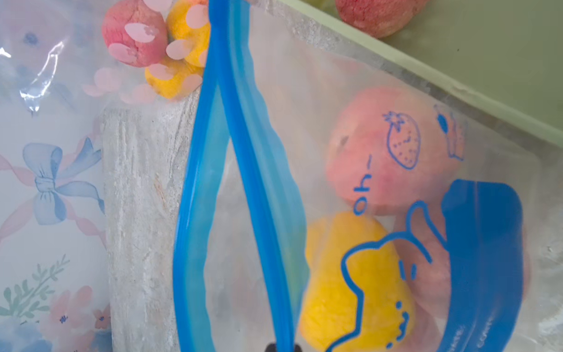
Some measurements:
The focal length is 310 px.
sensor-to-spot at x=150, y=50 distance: 311 mm
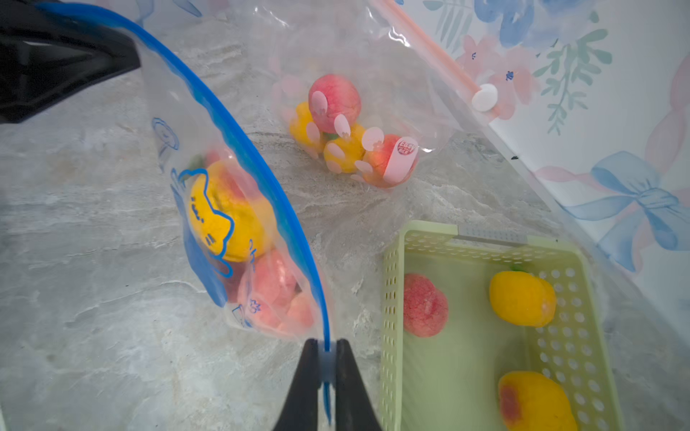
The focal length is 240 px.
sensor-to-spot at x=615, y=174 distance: 333 mm
